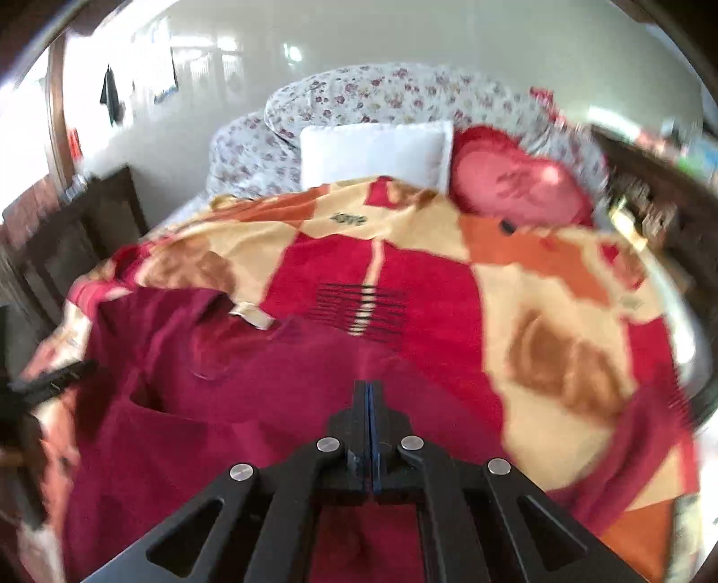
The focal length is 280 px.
<question>What is the Euclidean distance between the point at x=550, y=412 and the point at x=193, y=123? Report lengths in centimeters.</question>
<answer>around 157.3 centimeters</answer>
<question>How far is it from the point at x=243, y=502 over to the point at x=222, y=315? Report lengths in centimeters.</question>
<answer>around 23.6 centimeters</answer>
<question>Tell me how far into the scene the point at x=391, y=338 sits, measured from the camera. Report lengths in centimeters.</question>
<answer>around 27.1 centimeters</answer>
<question>the depth at the point at x=243, y=502? Report lengths in centimeters.</question>
<answer>around 5.1 centimeters</answer>
<question>Tell me the distance from the viewpoint to the point at x=222, y=315. Report lengths in centimeters.</question>
<answer>around 25.4 centimeters</answer>
